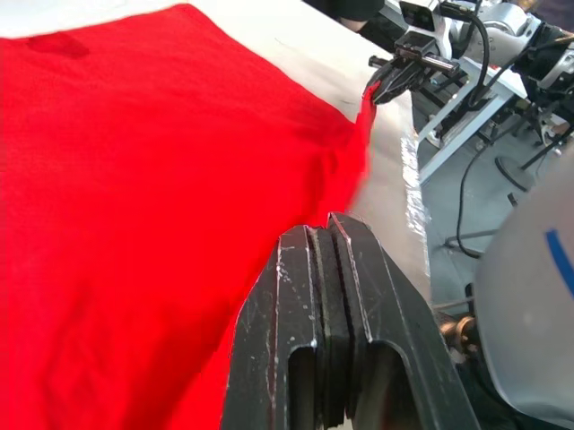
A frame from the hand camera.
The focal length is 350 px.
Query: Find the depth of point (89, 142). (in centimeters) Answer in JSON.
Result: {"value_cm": 21.7}
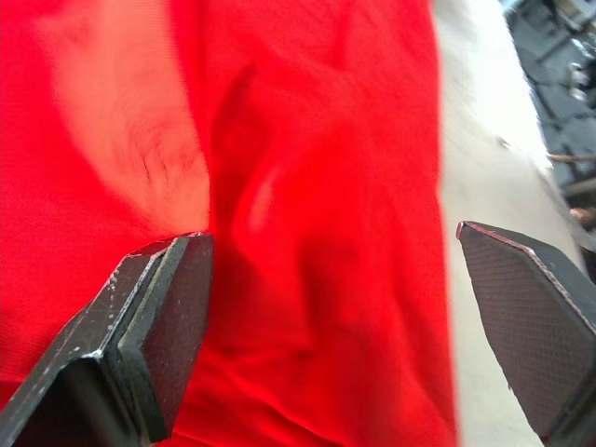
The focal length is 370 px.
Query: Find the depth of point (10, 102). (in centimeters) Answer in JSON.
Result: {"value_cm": 9.1}
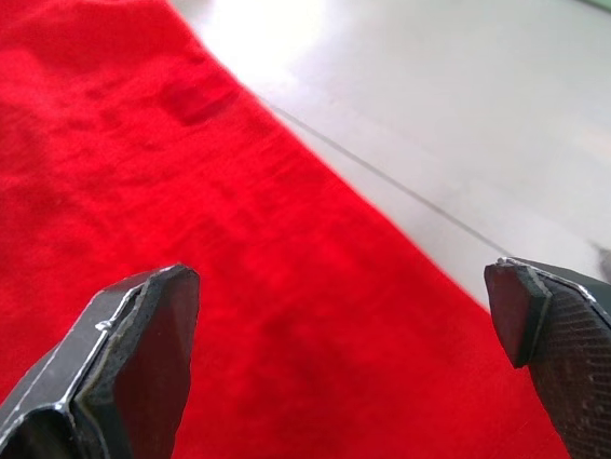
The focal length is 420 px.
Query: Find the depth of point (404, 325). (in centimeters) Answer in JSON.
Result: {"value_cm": 13.4}
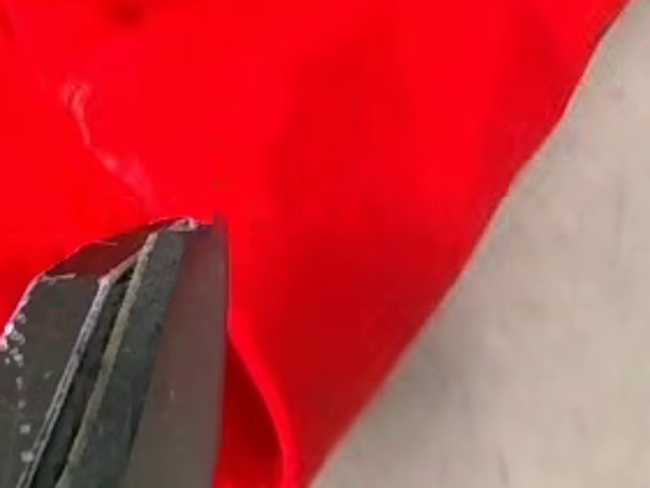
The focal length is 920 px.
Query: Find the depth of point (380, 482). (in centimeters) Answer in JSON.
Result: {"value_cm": 11.7}
